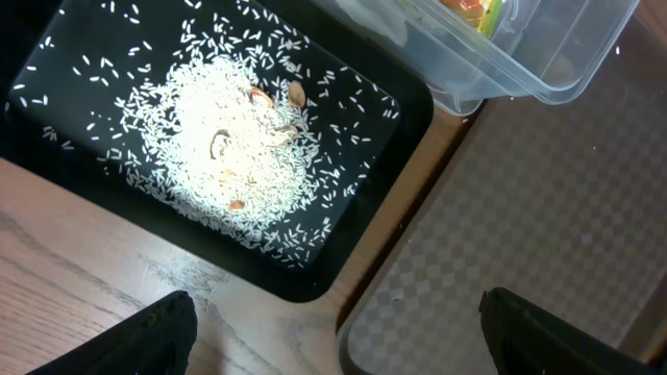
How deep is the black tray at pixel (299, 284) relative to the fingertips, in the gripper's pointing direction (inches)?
Approximately 5.3 inches
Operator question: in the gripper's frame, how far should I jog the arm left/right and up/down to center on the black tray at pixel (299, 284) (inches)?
Left: 1.1 inches, down: 4.5 inches
